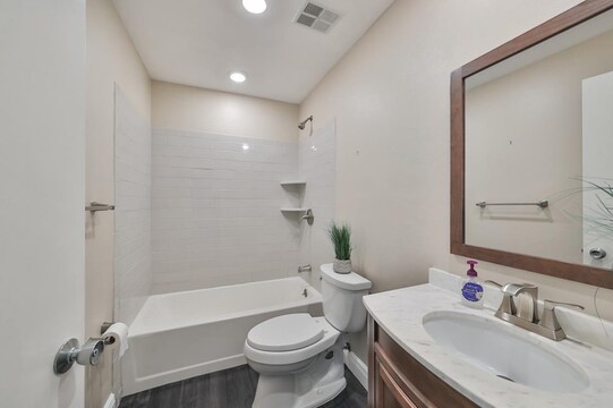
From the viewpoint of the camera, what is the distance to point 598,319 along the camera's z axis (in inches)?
28.2

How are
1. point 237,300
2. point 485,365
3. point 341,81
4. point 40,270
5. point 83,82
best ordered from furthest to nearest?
point 237,300 → point 341,81 → point 485,365 → point 83,82 → point 40,270

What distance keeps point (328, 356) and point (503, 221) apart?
1353 millimetres

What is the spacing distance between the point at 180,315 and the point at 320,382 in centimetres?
152

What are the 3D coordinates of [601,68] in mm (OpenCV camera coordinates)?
(905, -418, 730)

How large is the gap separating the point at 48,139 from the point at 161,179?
7.15 ft

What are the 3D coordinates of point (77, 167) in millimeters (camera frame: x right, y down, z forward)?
(-573, -95, 608)

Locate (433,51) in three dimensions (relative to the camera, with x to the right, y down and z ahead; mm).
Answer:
(656, -792, 1227)

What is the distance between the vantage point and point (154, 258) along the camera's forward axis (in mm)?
2432

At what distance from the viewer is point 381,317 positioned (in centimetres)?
89

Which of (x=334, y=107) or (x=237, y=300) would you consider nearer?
(x=334, y=107)

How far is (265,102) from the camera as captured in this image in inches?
110

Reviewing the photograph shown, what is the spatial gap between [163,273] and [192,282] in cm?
28

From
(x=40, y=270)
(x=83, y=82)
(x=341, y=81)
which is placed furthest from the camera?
(x=341, y=81)

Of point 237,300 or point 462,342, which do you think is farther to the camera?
point 237,300

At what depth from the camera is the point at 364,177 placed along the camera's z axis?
69.6 inches

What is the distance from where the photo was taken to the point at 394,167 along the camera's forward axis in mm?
1483

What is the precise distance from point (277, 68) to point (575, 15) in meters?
1.90

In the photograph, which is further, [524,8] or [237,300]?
[237,300]

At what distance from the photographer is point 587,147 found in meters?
0.75

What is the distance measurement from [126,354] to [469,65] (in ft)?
8.61

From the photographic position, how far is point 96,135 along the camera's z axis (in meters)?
1.32

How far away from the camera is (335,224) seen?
6.99 feet
